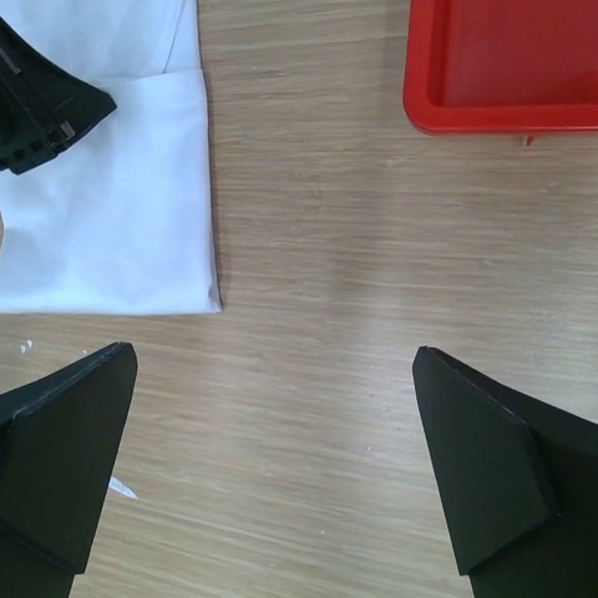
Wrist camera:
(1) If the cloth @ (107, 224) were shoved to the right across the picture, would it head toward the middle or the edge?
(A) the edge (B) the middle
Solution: B
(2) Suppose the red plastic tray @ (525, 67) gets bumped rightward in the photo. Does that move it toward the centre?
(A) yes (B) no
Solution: B
